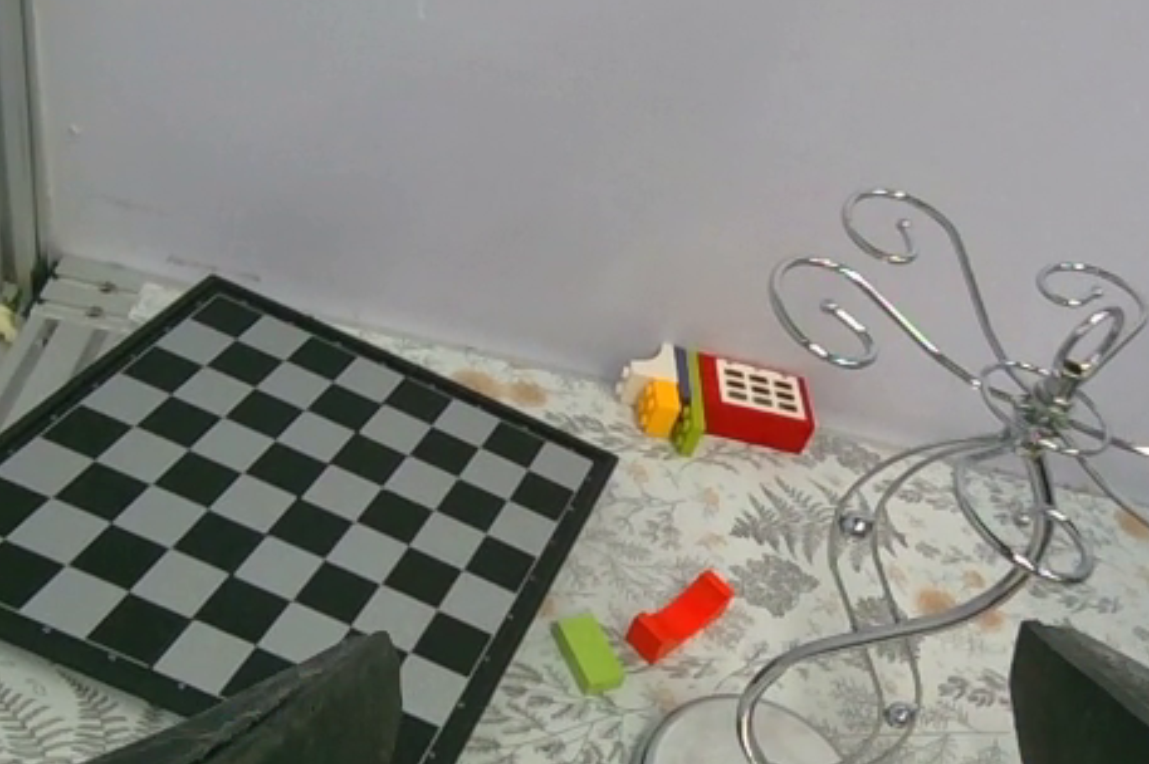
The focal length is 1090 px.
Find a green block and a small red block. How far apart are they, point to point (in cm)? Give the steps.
Green block: at (587, 652), depth ≈ 65.9 cm
Small red block: at (680, 616), depth ≈ 70.3 cm
Difference in the image plane ≈ 5.8 cm
Depth difference = 70.3 - 65.9 = 4.4 cm
Total distance = sqrt(difference in the image plane^2 + depth difference^2) = sqrt(5.8^2 + 4.4^2) = 7.3 cm
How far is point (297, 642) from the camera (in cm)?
57.5
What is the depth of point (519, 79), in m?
0.706
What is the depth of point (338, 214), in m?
0.765
